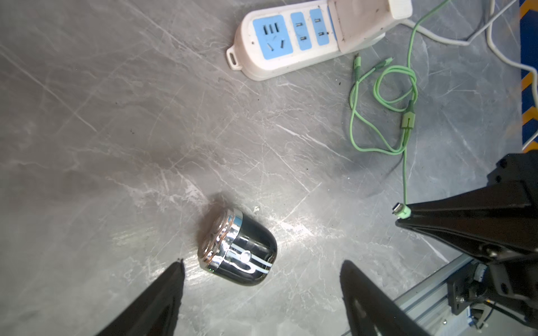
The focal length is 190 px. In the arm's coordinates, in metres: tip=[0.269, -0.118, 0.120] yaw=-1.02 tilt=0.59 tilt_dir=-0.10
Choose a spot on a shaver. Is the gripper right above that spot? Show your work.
Shaver: pixel (238, 247)
Where the gripper would land: (231, 226)
Gap right in the image ~ 0.006 m
Gap up in the image ~ -0.019 m
Image right, in the arm's axes = (cos(yaw), sin(yaw)) = (cos(-1.02), sin(-1.02)) = (0.523, -0.852)
Image up, in the arm's axes = (-sin(yaw), cos(yaw)) = (0.852, 0.523)
Move = gap right * image right + gap up * image up = 0.006 * (0.523, -0.852) + (-0.019) * (0.852, 0.523) = (-0.013, -0.015) m
Target = tip + move = (0.269, -0.118) + (-0.013, -0.015) = (0.256, -0.133) m
Length of the move = sqrt((-0.013)**2 + (-0.015)**2) = 0.01985 m
Lined up (within 0.02 m)? 0.01985 < 0.02, so yes
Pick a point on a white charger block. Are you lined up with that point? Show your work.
White charger block: pixel (284, 39)
Where the gripper would land: (231, 226)
Gap right in the image ~ 0.053 m
Gap up in the image ~ 0.163 m
Image right, in the arm's axes = (cos(yaw), sin(yaw)) = (cos(-1.02), sin(-1.02)) = (0.523, -0.852)
Image up, in the arm's axes = (-sin(yaw), cos(yaw)) = (0.852, 0.523)
Move = gap right * image right + gap up * image up = 0.053 * (0.523, -0.852) + 0.163 * (0.852, 0.523) = (0.167, 0.040) m
Target = tip + move = (0.269, -0.118) + (0.167, 0.040) = (0.436, -0.078) m
Length of the move = sqrt(0.167**2 + 0.040**2) = 0.172 m
Lined up (within 0.02 m)? 0.172 >= 0.02, so no
